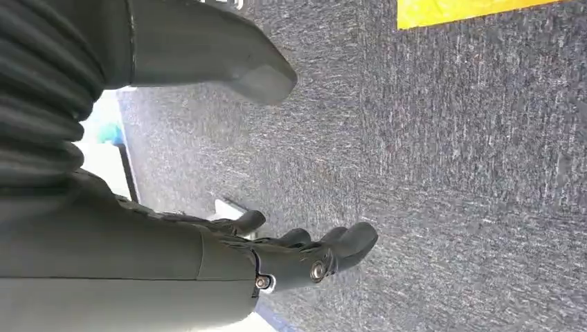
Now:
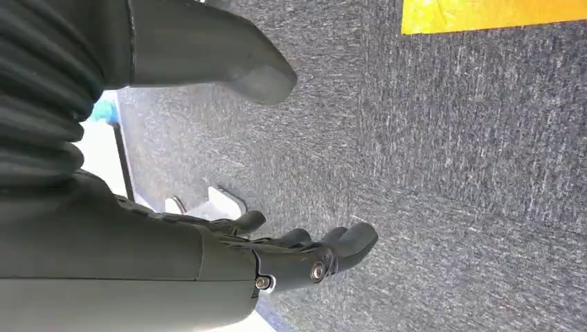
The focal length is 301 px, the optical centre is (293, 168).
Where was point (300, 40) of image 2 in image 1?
[298, 45]
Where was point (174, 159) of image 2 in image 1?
[180, 175]
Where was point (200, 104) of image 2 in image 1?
[202, 118]
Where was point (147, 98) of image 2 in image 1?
[151, 117]
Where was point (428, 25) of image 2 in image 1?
[423, 17]
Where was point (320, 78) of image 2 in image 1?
[320, 81]
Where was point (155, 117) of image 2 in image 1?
[159, 135]
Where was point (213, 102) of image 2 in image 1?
[215, 114]
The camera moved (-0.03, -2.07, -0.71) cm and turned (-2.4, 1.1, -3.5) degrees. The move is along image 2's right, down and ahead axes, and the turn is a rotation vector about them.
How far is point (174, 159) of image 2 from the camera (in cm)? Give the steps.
In image 1: (180, 175)
Lens distortion: small
Corrected for the turn = (180, 175) rotated by (2.4, -1.1, 3.5) degrees = (173, 155)
Parallax in y = 155 − 159 = -4 px, too small to triangulate
Depth by eye ≈ 160.9 cm
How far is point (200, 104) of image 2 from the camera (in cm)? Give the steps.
In image 1: (202, 118)
Lens distortion: small
Corrected for the turn = (202, 118) rotated by (2.4, -1.1, 3.5) degrees = (199, 99)
Parallax in y = 99 − 104 = -5 px, too small to triangulate
Depth by eye ≈ 123.8 cm
